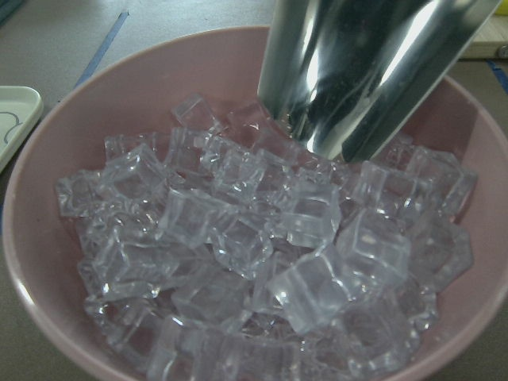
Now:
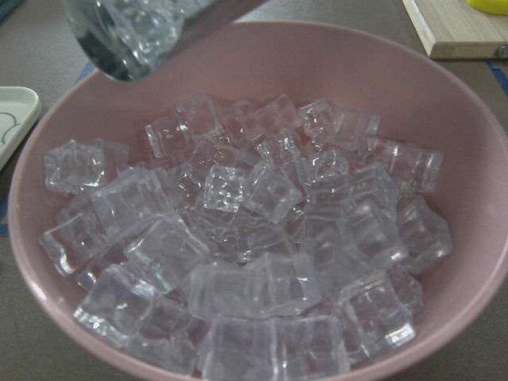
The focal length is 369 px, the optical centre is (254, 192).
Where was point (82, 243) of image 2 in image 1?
moved
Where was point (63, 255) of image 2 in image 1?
moved
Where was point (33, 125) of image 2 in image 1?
[35, 124]
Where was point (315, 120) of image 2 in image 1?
moved
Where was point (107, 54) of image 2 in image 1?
moved
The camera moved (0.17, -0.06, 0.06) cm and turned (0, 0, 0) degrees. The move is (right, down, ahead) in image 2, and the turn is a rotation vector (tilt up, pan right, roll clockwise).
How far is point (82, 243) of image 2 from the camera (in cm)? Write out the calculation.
Match in image 1: it moved, so can't triangulate
Depth ≈ 16.2 cm
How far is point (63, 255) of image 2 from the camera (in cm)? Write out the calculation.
Match in image 1: it moved, so can't triangulate
Depth ≈ 15.5 cm
